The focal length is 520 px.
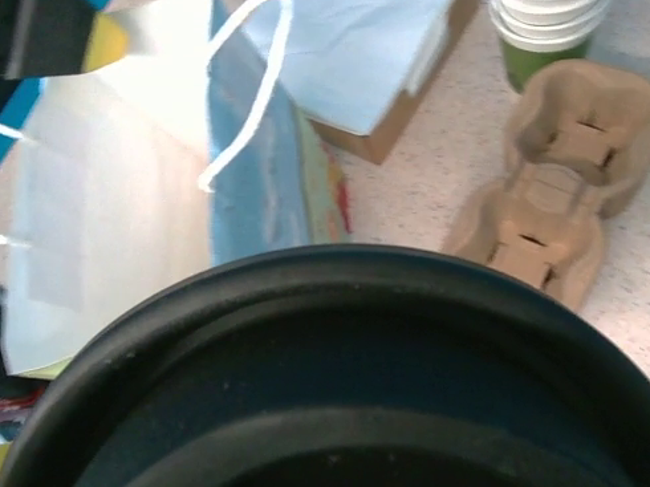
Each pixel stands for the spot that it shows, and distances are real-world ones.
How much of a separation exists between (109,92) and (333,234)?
0.203m

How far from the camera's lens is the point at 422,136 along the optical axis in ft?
1.712

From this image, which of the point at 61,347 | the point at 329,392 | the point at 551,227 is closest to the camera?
the point at 329,392

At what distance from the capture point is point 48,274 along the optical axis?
0.306 metres

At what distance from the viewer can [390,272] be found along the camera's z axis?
6.3cm

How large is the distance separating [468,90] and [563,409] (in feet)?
1.648

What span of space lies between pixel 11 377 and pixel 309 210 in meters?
0.369

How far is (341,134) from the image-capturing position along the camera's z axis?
1.637 feet

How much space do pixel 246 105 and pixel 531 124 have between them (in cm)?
23.0

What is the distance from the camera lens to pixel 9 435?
0.575 metres

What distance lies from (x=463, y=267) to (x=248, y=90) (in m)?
0.264

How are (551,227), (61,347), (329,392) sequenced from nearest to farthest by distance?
(329,392) → (61,347) → (551,227)

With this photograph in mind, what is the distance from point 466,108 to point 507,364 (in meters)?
0.490

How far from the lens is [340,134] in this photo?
501 millimetres

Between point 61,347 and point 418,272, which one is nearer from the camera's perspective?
point 418,272

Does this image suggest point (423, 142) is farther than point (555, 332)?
Yes

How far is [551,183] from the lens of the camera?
0.372m

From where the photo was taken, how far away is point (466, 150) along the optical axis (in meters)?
0.502

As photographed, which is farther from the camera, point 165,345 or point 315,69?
point 315,69

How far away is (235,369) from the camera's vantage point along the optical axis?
60 millimetres

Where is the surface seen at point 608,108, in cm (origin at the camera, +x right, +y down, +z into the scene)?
(22.2, -10.6, 39.9)

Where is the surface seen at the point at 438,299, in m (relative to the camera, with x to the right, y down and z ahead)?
(0.014, 0.007, 0.063)

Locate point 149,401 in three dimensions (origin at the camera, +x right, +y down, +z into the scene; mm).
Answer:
(-22, 19, 64)
